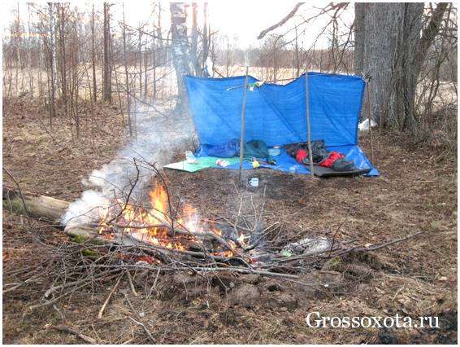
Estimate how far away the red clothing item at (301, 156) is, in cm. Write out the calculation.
Edges: (302, 148), (302, 163)
Real size ≈ 26.0 cm
Size in pixels = 163 - 148 = 15 px
Focal length ≈ 410 px
Distance = focal length · real size / size in pixels = 410 · 26.0 / 15 = 710.7 cm
